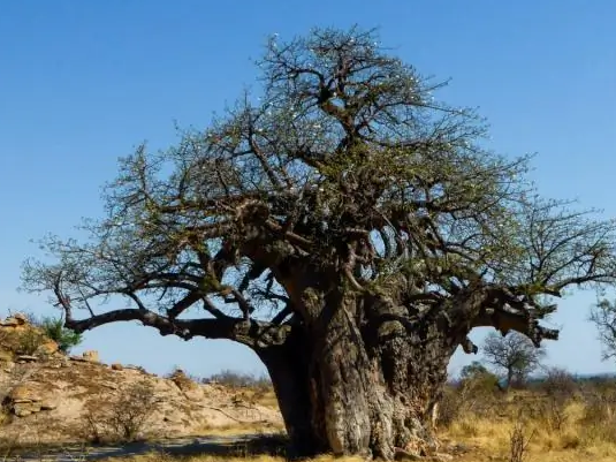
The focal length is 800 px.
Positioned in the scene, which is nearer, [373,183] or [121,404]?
[373,183]

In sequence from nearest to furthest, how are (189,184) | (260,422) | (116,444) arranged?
(189,184) → (116,444) → (260,422)

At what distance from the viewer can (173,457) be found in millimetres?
13147

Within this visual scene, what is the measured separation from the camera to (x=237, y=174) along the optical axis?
40.6ft

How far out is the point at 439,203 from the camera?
12527 mm

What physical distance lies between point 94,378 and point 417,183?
13.2 metres

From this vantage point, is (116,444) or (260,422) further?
(260,422)

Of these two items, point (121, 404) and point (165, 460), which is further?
point (121, 404)

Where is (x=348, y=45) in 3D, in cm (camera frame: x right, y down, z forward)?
(69, -319, 1370)

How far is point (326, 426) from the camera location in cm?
1234

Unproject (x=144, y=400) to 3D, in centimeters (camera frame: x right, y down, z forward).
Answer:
(-388, 402, 1910)

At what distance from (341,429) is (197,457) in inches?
99.3

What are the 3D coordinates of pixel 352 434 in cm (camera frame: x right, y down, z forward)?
(68, 308, 1209)

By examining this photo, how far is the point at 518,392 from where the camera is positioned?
114ft

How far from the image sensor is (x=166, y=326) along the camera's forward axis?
12.6 metres

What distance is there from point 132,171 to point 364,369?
4742 millimetres

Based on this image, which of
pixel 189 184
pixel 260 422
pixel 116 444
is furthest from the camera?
pixel 260 422

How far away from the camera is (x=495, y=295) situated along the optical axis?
43.1 feet

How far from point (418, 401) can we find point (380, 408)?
100 cm

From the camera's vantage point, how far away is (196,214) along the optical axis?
39.0 ft

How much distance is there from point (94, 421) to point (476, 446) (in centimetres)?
956

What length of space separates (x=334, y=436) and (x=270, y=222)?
3377mm

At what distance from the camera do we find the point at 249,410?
77.4 ft
